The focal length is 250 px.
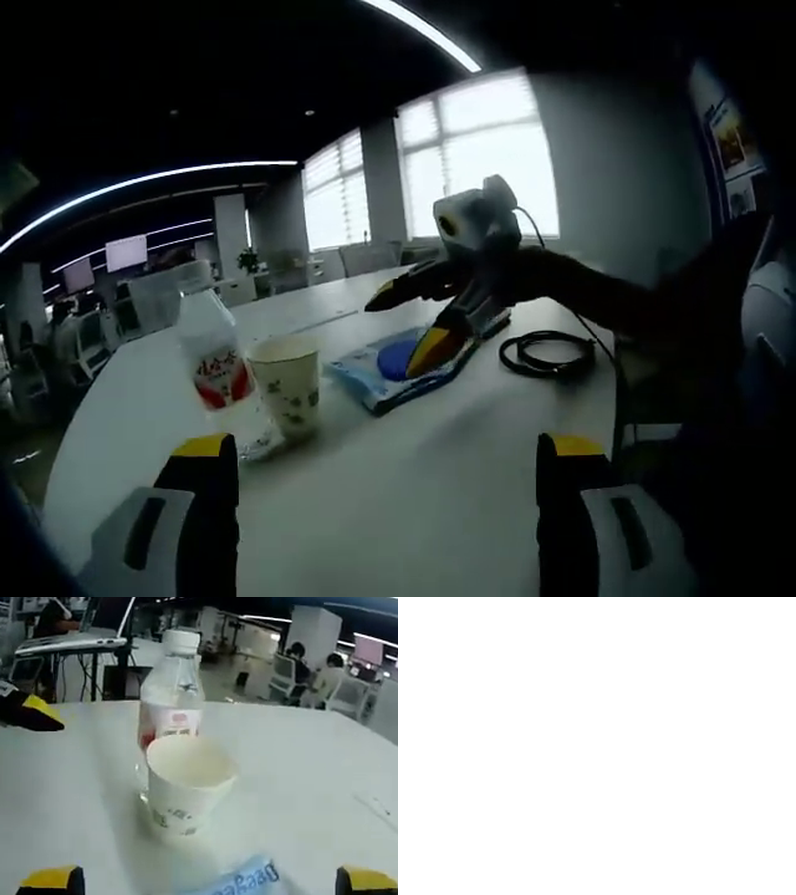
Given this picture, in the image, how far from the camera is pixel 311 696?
290.5 centimetres

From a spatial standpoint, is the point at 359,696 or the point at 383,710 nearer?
the point at 383,710

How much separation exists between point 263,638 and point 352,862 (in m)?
5.27

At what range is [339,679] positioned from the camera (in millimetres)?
2460

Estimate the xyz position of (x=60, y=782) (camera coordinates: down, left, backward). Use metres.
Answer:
(0.043, 0.172, -0.273)

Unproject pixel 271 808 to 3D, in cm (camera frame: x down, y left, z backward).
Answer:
(7.8, -9.1, -29.7)

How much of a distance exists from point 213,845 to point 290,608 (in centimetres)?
575.6

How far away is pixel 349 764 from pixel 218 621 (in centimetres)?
533.1

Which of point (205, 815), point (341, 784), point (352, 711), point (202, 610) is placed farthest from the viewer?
point (202, 610)

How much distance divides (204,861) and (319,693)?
303.5 centimetres

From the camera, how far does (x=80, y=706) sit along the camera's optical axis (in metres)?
0.52

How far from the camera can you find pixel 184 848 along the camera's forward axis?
0.22m

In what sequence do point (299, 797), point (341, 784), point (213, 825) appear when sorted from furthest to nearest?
point (341, 784) → point (299, 797) → point (213, 825)

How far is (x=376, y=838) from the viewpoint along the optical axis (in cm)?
25.9

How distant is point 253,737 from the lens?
508mm

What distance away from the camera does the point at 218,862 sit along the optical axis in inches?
8.26

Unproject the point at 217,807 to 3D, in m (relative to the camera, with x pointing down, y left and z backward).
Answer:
(0.071, -0.021, -0.283)

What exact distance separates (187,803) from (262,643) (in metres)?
5.30

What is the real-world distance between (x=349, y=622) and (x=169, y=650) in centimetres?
568.1

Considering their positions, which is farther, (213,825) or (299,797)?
(299,797)

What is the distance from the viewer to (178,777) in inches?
6.96

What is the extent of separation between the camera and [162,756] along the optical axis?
0.20 m
